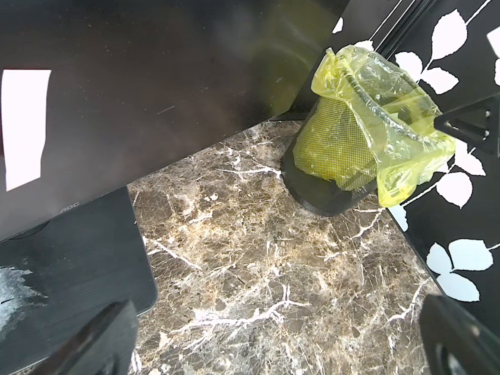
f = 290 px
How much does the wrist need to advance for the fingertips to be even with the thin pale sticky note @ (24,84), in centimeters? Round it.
9 cm

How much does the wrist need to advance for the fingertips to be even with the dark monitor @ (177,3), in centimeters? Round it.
13 cm

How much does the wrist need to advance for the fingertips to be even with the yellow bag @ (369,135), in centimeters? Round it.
35 cm

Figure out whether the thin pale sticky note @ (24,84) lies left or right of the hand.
left

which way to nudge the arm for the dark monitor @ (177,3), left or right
left

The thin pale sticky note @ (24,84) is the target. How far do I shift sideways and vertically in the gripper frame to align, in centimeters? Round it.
left 13 cm / up 5 cm

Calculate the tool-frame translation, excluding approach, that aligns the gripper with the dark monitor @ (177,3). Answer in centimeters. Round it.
left 6 cm / up 8 cm

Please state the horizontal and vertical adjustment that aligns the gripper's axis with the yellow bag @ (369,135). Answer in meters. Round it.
right 0.15 m / down 0.10 m

